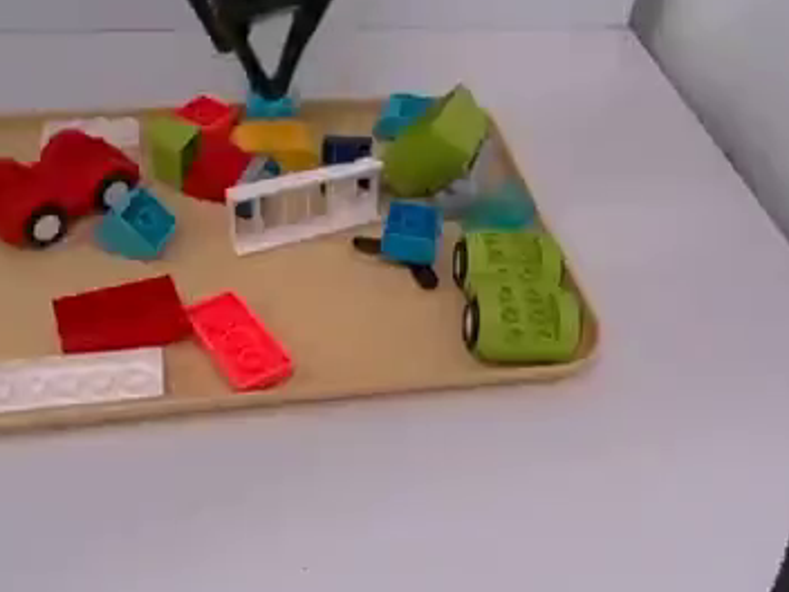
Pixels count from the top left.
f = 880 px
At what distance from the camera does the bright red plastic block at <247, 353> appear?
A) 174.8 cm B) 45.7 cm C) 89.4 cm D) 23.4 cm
B
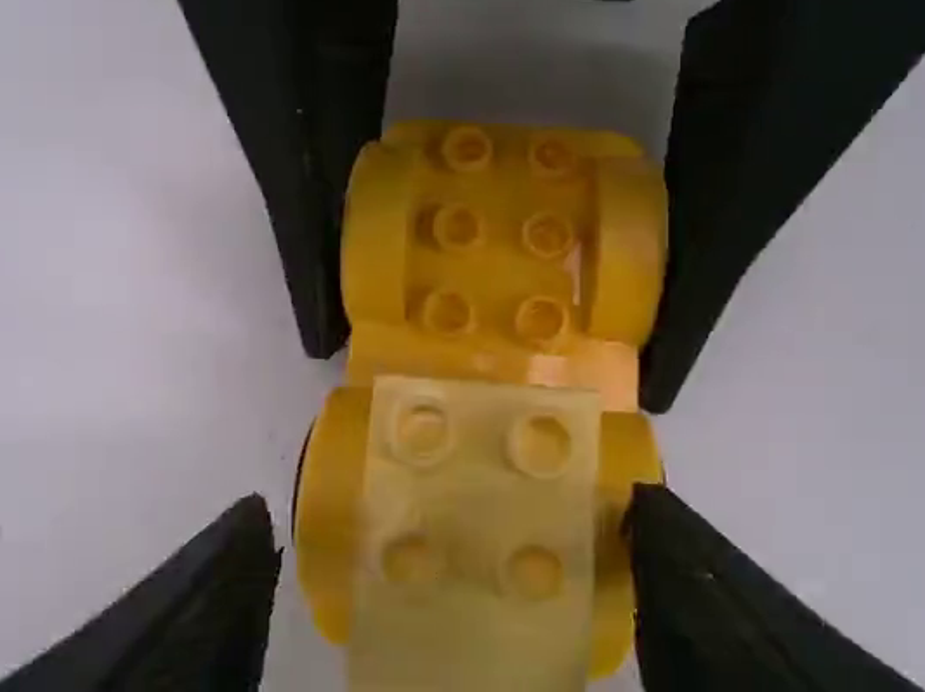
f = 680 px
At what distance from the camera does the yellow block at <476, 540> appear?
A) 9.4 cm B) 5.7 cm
A
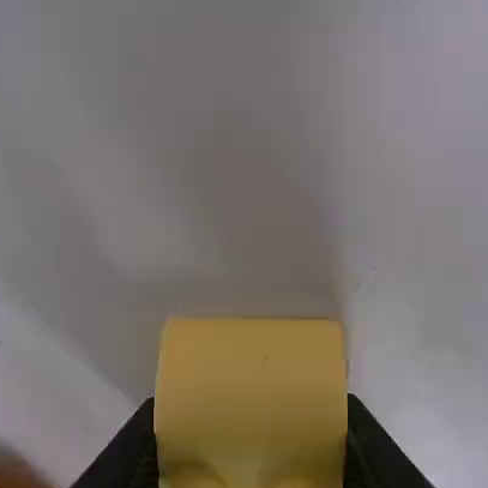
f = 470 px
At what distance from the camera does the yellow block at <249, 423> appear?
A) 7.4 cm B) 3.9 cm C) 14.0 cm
A
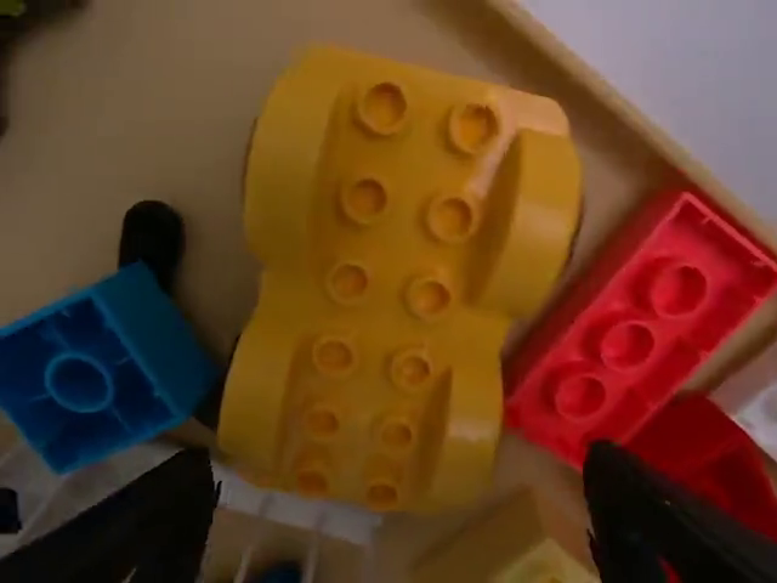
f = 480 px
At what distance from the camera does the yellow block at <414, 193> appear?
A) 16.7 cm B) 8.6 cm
B
